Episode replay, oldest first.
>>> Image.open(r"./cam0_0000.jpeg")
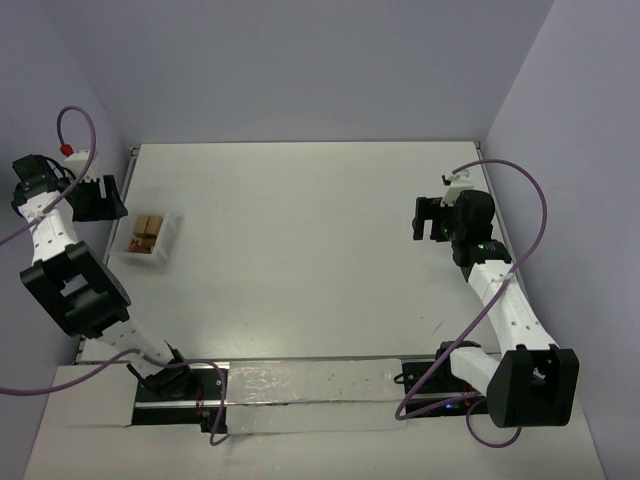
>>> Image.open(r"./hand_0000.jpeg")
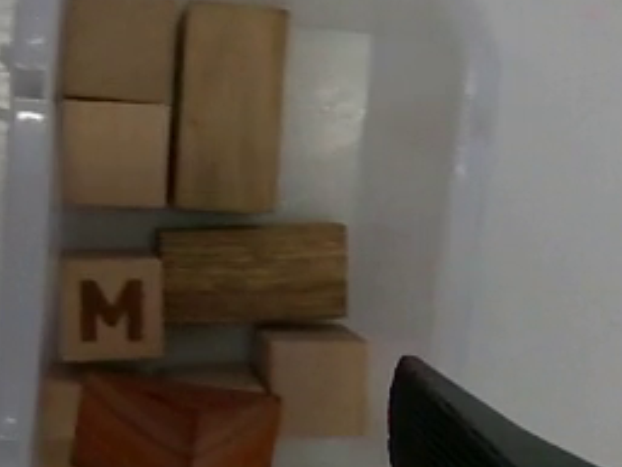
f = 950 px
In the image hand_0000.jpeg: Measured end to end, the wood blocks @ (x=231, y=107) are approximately 6 cm.
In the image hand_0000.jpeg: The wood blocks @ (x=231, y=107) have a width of 3 cm.
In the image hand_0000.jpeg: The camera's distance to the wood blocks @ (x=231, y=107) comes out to 27 cm.
